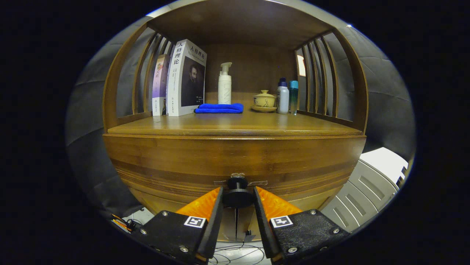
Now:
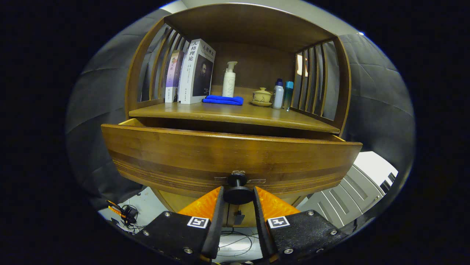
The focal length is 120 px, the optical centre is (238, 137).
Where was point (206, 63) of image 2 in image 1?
[195, 66]
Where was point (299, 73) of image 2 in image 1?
[303, 71]
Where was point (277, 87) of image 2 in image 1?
[281, 88]
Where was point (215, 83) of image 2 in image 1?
[209, 90]
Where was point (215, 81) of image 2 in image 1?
[209, 88]
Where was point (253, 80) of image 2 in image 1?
[252, 83]
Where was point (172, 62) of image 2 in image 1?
[157, 68]
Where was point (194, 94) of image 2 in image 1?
[183, 104]
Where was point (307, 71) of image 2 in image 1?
[311, 68]
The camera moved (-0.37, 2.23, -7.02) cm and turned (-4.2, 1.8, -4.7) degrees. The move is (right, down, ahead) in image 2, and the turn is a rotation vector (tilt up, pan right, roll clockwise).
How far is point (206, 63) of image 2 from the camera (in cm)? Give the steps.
In image 1: (195, 66)
Lens distortion: too large to triangulate
Estimated depth ~ 35.2 cm
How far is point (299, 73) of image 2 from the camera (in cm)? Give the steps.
In image 1: (303, 71)
Lens distortion: too large to triangulate
Estimated depth ~ 42.4 cm
